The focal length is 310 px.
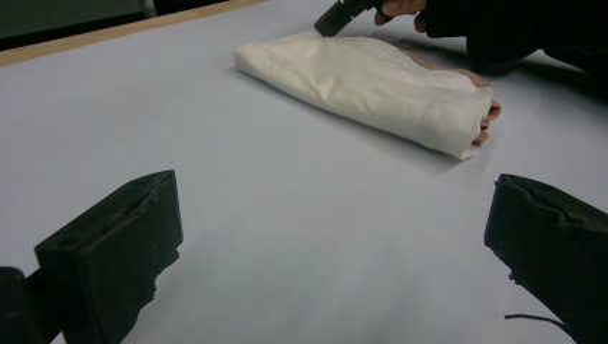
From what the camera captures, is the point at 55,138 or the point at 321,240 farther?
the point at 55,138

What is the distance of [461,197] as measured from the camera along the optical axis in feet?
0.630

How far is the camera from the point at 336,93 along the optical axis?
253mm

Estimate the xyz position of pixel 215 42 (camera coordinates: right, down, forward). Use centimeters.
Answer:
(-10.1, -14.9, 35.5)

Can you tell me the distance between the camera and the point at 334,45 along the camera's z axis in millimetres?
324

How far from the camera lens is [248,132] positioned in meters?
0.229

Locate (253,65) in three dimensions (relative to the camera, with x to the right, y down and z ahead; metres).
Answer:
(-0.047, -0.099, 0.287)

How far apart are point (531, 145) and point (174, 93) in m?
0.291

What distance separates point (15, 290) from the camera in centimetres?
4.9

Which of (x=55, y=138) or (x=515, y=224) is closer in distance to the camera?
(x=515, y=224)

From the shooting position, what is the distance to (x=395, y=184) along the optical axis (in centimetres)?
19.7

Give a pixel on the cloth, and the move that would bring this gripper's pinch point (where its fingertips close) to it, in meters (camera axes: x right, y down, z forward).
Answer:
(373, 79), offset (0.049, -0.086, 0.148)

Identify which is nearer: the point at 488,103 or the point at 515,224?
the point at 515,224

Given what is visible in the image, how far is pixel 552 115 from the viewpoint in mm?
276

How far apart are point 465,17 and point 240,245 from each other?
0.312 metres

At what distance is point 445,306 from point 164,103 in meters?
0.241

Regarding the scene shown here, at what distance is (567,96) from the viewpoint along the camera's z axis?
305mm

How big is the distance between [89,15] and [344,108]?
179.0 cm
